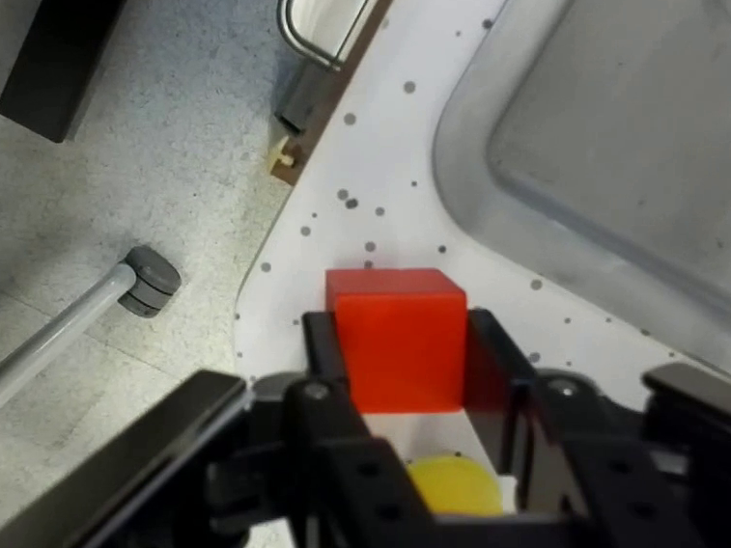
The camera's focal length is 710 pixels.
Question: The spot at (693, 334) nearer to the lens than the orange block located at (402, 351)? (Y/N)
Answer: N

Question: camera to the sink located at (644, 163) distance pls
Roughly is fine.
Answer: 278 mm

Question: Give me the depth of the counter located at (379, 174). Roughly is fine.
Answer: 194 mm

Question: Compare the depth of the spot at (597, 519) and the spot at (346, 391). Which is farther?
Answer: the spot at (346, 391)

